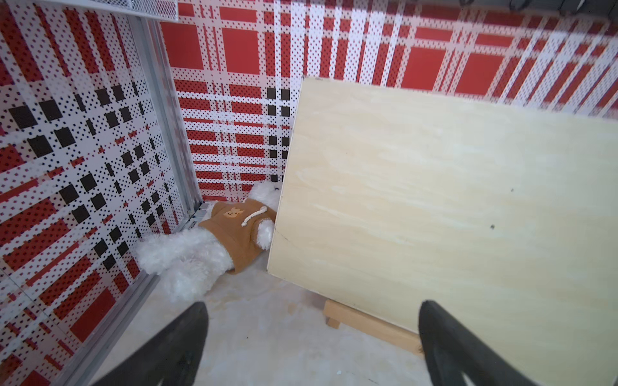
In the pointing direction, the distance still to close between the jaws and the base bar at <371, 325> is 12.9 centimetres.
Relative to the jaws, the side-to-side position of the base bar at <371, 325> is 8.3 centimetres right.
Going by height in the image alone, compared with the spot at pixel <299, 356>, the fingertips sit higher.
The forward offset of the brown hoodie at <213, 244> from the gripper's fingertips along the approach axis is 22.1 centimetres.
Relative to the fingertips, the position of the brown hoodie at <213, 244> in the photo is higher.
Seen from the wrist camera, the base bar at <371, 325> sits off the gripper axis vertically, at 20.5 centimetres down.
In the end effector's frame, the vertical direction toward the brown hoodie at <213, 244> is down.
